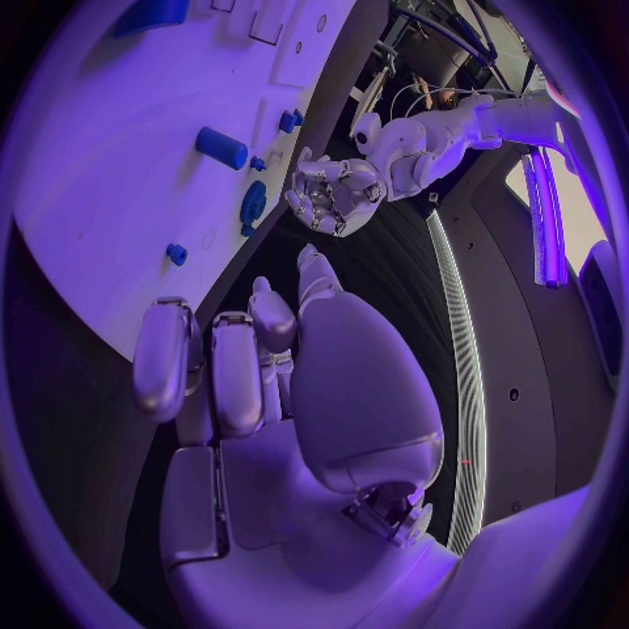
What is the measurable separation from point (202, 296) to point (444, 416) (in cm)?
148.8

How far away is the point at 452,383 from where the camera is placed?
116.2 centimetres

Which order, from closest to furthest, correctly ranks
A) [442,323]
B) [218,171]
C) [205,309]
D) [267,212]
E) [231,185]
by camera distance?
1. [218,171]
2. [231,185]
3. [205,309]
4. [267,212]
5. [442,323]

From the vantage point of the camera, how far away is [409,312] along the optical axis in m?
1.145

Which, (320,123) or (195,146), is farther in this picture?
(320,123)

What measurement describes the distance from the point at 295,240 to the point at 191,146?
0.766m

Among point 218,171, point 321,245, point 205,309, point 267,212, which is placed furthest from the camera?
point 321,245

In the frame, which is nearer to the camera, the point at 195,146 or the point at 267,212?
the point at 195,146

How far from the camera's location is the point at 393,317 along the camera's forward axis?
1.028 m

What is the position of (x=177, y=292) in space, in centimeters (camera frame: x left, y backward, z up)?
(15.2, -16.9, 1.9)

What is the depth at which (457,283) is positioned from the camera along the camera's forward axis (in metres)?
1.564

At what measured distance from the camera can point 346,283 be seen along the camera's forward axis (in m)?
0.915

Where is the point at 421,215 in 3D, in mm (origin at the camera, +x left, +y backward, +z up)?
(-1777, -2324, 1260)

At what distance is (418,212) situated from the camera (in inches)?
90.20

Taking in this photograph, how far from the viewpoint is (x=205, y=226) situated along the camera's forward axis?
0.170 meters

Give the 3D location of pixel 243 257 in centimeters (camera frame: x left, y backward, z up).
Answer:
(14.8, -36.6, 10.0)

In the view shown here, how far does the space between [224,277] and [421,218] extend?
2.934 metres

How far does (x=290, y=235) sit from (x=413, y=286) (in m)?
1.075

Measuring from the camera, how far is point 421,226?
82.75 inches

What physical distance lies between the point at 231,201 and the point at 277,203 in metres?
0.229

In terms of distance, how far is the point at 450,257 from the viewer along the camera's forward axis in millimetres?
1759

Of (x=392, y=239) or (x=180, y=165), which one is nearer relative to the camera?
(x=180, y=165)

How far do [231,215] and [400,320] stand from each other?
3.613 ft
